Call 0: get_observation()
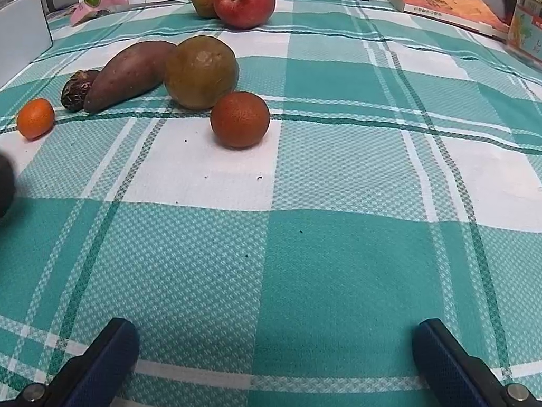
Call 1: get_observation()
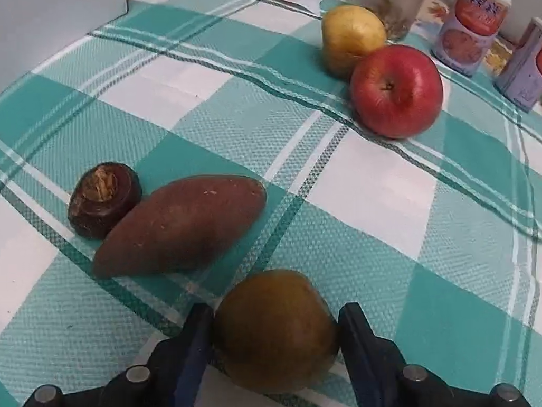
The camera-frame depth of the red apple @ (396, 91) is 7.4in.
